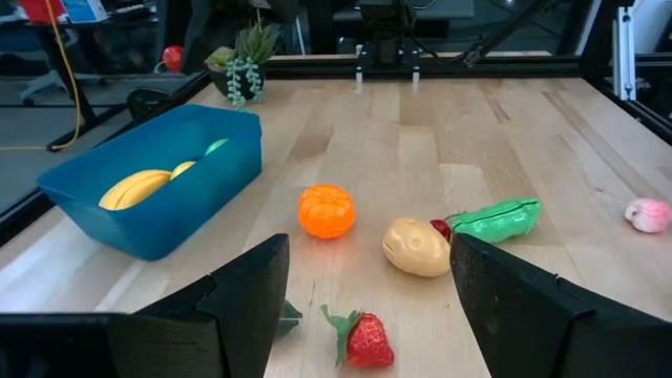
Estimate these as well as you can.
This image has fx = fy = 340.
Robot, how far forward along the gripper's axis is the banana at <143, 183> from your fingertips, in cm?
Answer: 23.5 cm
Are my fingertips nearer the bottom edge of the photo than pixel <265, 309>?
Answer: no
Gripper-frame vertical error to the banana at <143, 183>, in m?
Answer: down 0.055 m
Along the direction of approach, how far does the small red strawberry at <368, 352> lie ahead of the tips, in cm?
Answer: 6.3 cm
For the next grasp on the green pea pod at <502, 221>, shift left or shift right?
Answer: right
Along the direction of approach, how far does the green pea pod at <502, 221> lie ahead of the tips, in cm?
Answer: 16.0 cm
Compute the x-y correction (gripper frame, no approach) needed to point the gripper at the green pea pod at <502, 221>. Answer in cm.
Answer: right 12.5 cm and down 6.3 cm
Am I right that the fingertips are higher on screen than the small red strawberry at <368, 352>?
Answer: yes
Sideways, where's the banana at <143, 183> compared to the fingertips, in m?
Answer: left 0.214 m
